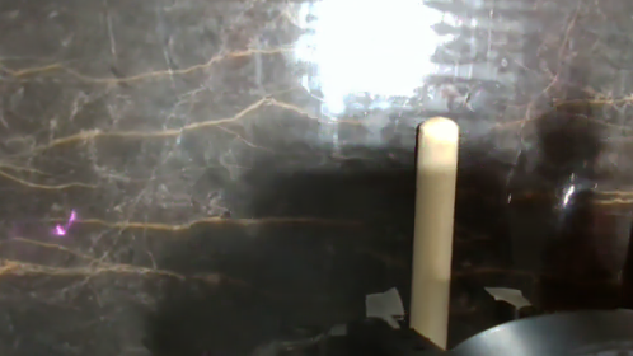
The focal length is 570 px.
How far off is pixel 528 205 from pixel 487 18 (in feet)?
0.250

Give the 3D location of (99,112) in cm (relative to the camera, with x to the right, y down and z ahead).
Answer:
(-8.5, -2.6, 23.0)

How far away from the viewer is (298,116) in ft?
0.748

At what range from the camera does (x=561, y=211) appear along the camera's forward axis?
23.0 centimetres

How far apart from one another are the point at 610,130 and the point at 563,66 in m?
0.032

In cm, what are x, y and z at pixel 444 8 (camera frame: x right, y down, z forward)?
(4.9, -6.6, 22.1)

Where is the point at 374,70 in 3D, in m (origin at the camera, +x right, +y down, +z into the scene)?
(0.023, -0.042, 0.225)

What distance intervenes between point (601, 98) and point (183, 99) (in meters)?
0.165

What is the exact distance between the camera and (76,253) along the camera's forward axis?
23.8cm

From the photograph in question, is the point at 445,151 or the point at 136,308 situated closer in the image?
the point at 445,151

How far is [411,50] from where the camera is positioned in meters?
0.223

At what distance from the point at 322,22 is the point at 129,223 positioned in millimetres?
111

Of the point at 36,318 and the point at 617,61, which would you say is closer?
the point at 617,61

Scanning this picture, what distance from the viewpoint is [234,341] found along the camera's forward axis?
24.2 centimetres

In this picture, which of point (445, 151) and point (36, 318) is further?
point (36, 318)

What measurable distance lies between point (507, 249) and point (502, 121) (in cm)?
5.3

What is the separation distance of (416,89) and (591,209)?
0.284ft

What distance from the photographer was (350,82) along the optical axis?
0.226 m

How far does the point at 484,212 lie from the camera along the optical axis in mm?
231

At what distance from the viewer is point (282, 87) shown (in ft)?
0.744

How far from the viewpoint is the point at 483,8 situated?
22.1 centimetres
